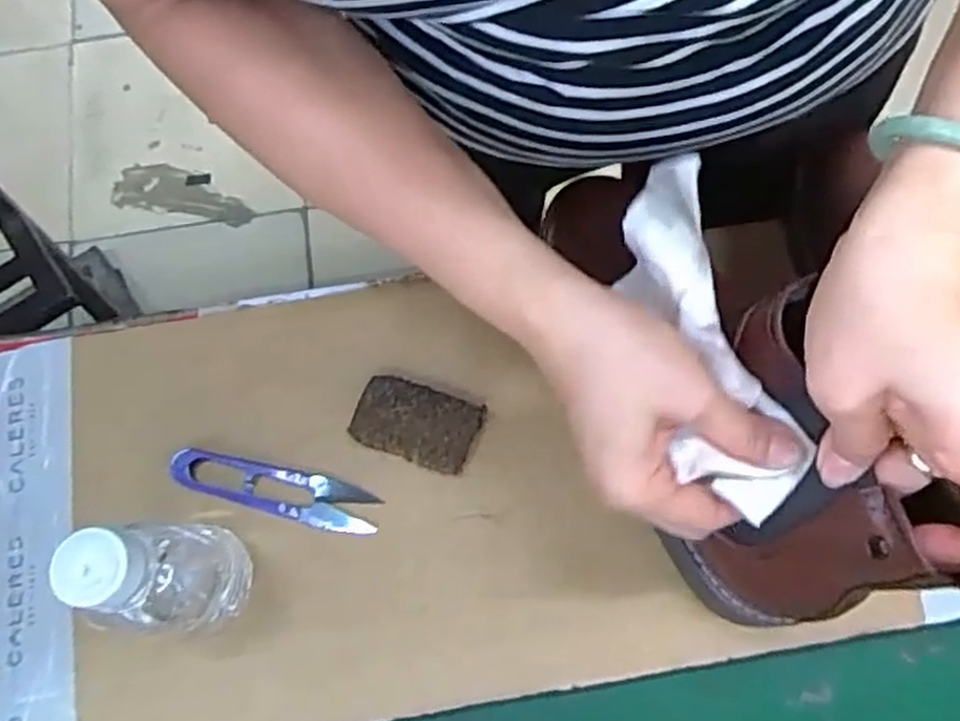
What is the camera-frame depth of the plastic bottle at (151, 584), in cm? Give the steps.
Opposite edges: (49, 577), (253, 577)
True size across the line of sight ≈ 9.7 cm
Apparent size = 253 − 49 = 204 px
Focal length ≈ 800 px
Depth = focal length × true size / apparent size = 800 × 9.7 / 204 = 38.0 cm
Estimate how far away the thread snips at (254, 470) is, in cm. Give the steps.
Opposite edges: (170, 472), (374, 524)
True size across the line of sight ≈ 12.0 cm
Apparent size = √((374 − 170)² + (524 − 472)²) = 211 px
Depth = focal length × true size / apparent size = 800 × 12.0 / 211 = 45.5 cm
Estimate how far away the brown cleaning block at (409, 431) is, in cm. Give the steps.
Opposite edges: (358, 401), (474, 443)
True size across the line of sight ≈ 7.1 cm
Apparent size = √((474 − 358)² + (443 − 401)²) = 123 px
Depth = focal length × true size / apparent size = 800 × 7.1 / 123 = 46.2 cm
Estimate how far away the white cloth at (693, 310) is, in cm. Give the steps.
Opposite edges: (636, 195), (766, 520)
True size across the line of sight ≈ 14.9 cm
Apparent size = √((766 − 636)² + (520 − 195)²) = 350 px
Depth = focal length × true size / apparent size = 800 × 14.9 / 350 = 34.1 cm
